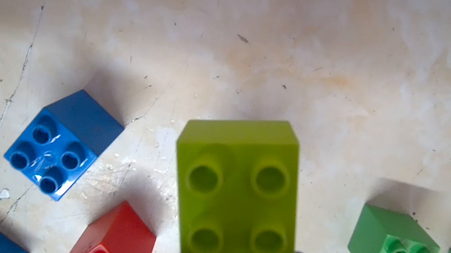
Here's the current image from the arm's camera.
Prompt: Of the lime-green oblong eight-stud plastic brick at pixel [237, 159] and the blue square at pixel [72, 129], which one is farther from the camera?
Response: The blue square.

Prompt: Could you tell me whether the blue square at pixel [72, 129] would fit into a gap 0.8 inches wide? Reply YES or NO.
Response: NO.

